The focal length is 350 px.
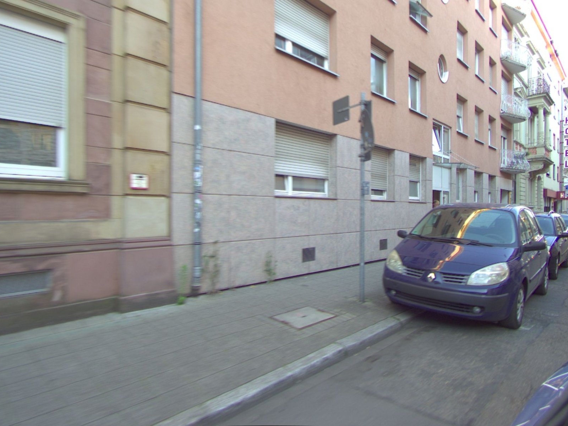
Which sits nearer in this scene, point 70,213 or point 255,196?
point 70,213

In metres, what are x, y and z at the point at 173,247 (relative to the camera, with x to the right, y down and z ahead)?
(-1.61, 0.48, 5.05)

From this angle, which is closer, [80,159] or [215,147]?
[80,159]

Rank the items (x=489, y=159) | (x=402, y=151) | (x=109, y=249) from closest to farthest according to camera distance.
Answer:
1. (x=109, y=249)
2. (x=402, y=151)
3. (x=489, y=159)

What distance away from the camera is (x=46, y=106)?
419cm

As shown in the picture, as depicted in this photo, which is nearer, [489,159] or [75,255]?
[75,255]

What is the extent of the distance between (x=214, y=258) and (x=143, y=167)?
5.88ft

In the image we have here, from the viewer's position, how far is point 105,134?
179 inches

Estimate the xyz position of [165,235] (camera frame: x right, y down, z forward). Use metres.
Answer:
(-1.72, 0.31, 5.05)

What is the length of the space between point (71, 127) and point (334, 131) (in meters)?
5.51

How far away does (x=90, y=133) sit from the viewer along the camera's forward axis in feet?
14.5

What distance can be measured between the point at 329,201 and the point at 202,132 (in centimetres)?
343

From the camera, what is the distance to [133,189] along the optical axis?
469 centimetres

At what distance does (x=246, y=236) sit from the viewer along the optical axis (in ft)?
20.2

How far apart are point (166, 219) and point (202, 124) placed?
1570mm

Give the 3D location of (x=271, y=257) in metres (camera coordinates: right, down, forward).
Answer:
(-0.24, 0.80, 6.62)

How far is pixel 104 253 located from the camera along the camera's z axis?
4.44 m

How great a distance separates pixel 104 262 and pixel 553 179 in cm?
3621

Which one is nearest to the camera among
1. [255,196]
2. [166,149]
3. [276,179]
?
[166,149]

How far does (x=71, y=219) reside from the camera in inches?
168

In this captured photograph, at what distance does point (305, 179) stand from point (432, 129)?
8.64m

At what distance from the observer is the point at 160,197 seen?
16.2 ft

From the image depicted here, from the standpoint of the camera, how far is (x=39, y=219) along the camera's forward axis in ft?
13.2
